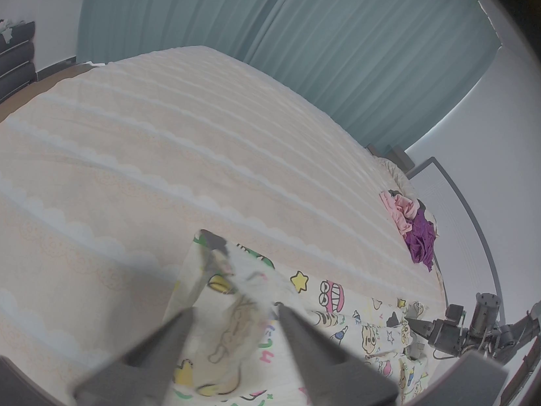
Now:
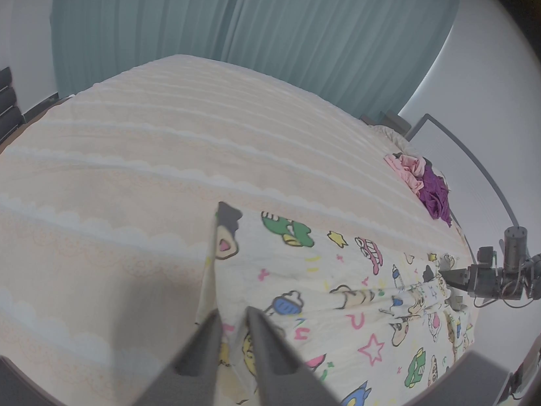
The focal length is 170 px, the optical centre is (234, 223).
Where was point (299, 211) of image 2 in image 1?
[276, 245]
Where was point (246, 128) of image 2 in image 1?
[247, 146]
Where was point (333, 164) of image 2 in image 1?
[325, 196]
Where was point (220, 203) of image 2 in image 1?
[200, 230]
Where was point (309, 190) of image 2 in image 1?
[292, 224]
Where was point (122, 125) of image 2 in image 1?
[123, 119]
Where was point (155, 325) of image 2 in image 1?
[121, 335]
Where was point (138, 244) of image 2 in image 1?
[115, 257]
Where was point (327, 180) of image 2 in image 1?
[314, 215]
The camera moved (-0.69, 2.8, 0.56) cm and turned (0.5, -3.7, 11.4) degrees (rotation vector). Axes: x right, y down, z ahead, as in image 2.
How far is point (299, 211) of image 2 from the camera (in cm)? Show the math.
In image 1: (276, 245)
Lens distortion: small
With the camera's turn undone = (276, 245) rotated by (-0.5, 3.7, -11.4) degrees = (292, 237)
Disparity in y = 237 - 211 = 26 px
Pixels from centre = 237 - 223 = 14 px
Depth = (focal length · move down - pixels from centre · move ahead) / disparity = (170 · 2.8 - 14 · 0.56) / 26 = (476 - 7.84) / 26 = 468.16 / 26 = 18.0 cm
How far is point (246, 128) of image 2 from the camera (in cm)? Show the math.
In image 1: (247, 146)
Lens distortion: too large to triangulate
Estimated depth ≈ 25.2 cm
